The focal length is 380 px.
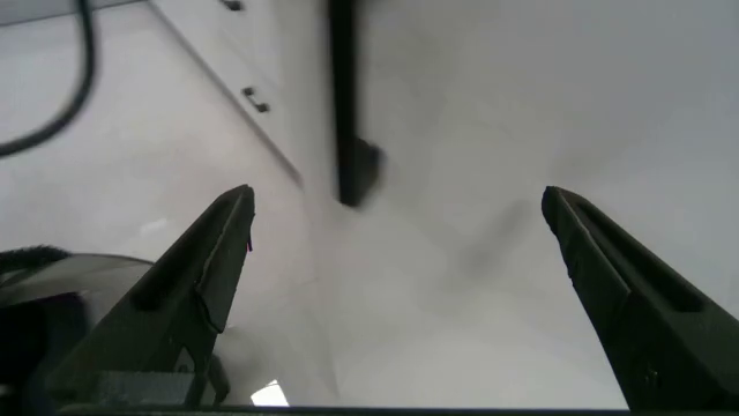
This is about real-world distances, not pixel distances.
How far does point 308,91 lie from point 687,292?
0.557m

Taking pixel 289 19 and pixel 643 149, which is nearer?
pixel 643 149

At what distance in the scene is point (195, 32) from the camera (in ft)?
3.073

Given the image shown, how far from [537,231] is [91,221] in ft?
3.236

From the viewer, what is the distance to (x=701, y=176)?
0.206 metres

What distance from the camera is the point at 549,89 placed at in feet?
0.843

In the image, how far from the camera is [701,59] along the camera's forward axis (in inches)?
7.30

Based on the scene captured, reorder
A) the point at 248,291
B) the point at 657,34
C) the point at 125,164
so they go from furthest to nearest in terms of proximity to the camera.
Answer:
the point at 125,164
the point at 248,291
the point at 657,34

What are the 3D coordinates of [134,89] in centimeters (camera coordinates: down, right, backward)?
(-37.7, -77.1, -124.1)

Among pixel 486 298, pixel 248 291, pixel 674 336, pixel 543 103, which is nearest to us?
pixel 674 336

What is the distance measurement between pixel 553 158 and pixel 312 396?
1.895ft

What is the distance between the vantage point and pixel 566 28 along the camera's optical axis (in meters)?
0.231

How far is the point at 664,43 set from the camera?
194 millimetres

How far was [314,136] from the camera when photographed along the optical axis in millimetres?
632

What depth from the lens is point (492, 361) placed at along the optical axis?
18.02 inches

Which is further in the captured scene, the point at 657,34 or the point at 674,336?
the point at 657,34

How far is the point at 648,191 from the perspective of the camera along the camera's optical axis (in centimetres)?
23.3

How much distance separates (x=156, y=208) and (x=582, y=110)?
941 mm

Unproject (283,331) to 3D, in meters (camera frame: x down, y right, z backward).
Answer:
(0.246, -0.163, -0.728)

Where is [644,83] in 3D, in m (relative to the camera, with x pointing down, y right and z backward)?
(-0.067, 0.155, -0.209)

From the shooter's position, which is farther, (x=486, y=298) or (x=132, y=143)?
(x=132, y=143)

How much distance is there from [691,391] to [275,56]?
65.2 cm

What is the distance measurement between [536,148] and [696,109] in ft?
0.328
